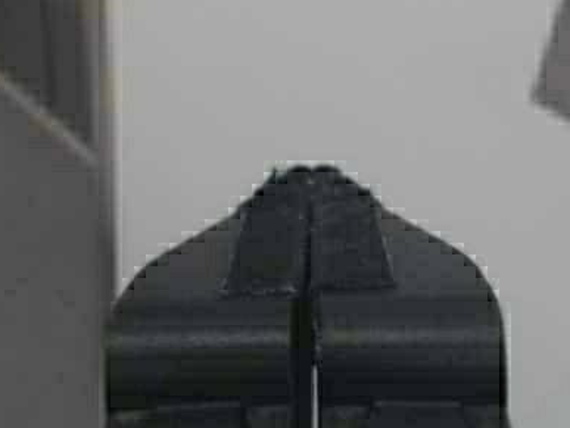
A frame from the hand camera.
**Question:** What's the z-distance of the spot at pixel [358, 141] from the camera?
**Answer:** 82cm.

**Question:** The spot at pixel [50, 55] — depth?
**Answer:** 171cm.

**Question:** is the spot at pixel [176, 199] nearer to camera compared to the spot at pixel [545, 278]
True or false?
**Answer:** False.

**Question:** The spot at pixel [252, 69]: how much farther than the spot at pixel [504, 209]?
**Answer:** 16cm.

**Question:** Distance between the spot at pixel [504, 209] and the spot at pixel [545, 278] please
**Answer:** 6cm.

**Question:** 30cm: is the spot at pixel [492, 30] farther than that from the camera? True or false?
**Answer:** True.

